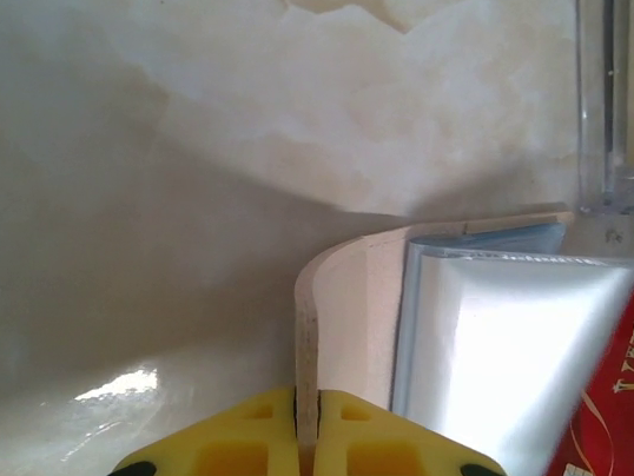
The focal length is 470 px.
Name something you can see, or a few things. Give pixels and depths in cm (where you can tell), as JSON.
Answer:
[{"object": "red credit card", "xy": [631, 407], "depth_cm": 14.9}, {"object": "clear sleeves", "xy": [501, 348]}]

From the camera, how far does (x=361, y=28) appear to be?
11.4cm

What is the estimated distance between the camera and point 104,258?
9.5cm

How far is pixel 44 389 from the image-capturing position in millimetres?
94

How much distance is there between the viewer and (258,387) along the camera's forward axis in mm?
122

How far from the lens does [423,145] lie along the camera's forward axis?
0.13 metres

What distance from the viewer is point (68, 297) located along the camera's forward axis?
3.66 inches

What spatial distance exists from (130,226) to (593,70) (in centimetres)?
16.3

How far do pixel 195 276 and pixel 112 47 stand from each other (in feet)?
0.16

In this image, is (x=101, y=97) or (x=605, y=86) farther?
(x=605, y=86)

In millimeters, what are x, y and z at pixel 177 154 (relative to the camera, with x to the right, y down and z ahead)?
(-30, -18, 98)

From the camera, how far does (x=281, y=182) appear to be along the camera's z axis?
0.11 metres

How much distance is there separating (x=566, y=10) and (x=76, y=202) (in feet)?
0.51

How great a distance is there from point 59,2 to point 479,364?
139 mm

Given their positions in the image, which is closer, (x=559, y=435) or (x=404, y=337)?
(x=404, y=337)

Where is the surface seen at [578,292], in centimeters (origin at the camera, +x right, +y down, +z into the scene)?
(8.1, 1.7, 14.5)

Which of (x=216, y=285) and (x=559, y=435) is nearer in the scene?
(x=216, y=285)

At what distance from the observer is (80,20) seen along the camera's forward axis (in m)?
0.08
